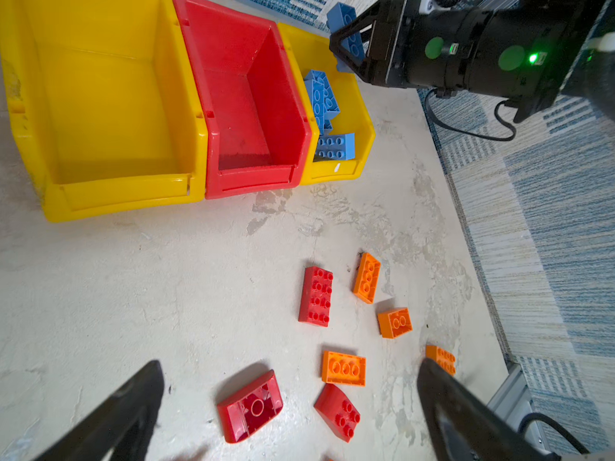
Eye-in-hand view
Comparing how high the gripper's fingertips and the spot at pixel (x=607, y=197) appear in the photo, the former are lower.
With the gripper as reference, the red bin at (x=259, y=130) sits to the left.
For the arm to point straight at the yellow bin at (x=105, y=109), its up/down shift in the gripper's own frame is 0.067 metres up.
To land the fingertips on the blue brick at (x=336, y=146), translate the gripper 0.060 metres right, 0.018 metres up and 0.294 metres forward.
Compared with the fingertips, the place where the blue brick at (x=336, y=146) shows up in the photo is higher.
